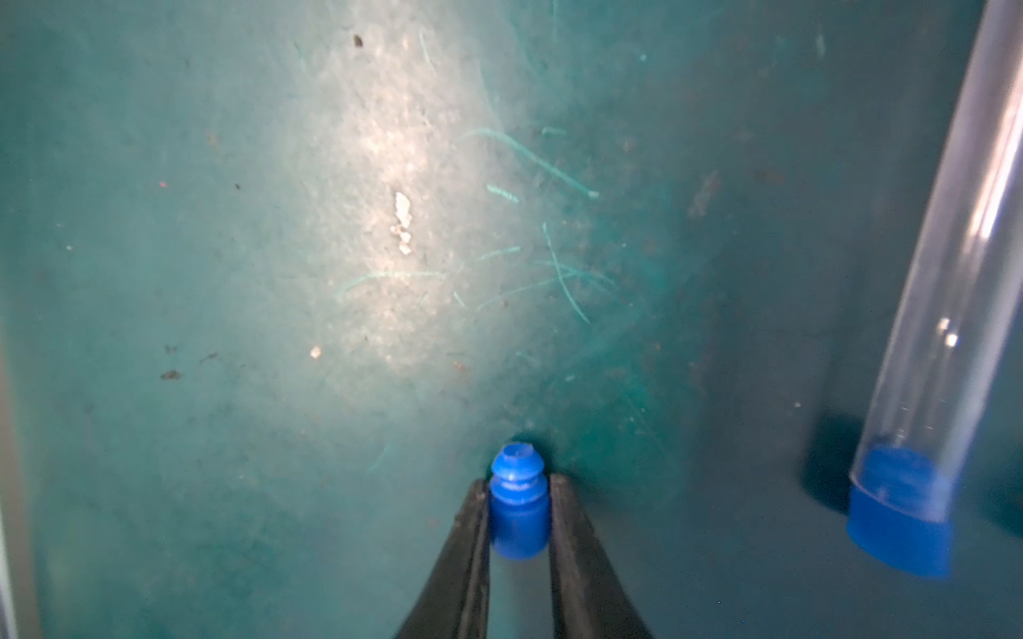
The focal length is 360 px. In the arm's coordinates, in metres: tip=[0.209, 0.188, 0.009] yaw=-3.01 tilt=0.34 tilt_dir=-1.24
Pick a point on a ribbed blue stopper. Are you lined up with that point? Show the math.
Ribbed blue stopper: pixel (518, 517)
Going straight down, the gripper lands at: (513, 503)
Gap right in the image ≈ 0.001 m
Gap up in the image ≈ 0.003 m
Image right, in the arm's axes = (cos(yaw), sin(yaw)) = (cos(-3.01), sin(-3.01)) = (-0.991, -0.131)
Image up, in the arm's axes = (-sin(yaw), cos(yaw)) = (0.131, -0.991)
Move = gap right × image right + gap up × image up = 0.001 × (-0.991, -0.131) + 0.003 × (0.131, -0.991) = (-0.001, -0.003) m
Goal = tip + move = (0.209, 0.188) + (-0.001, -0.003) = (0.208, 0.185) m
Length of the move = √((-0.001)² + (-0.003)²) = 0.003 m
Lined up (within 0.02 m)? 0.003 < 0.02, so yes
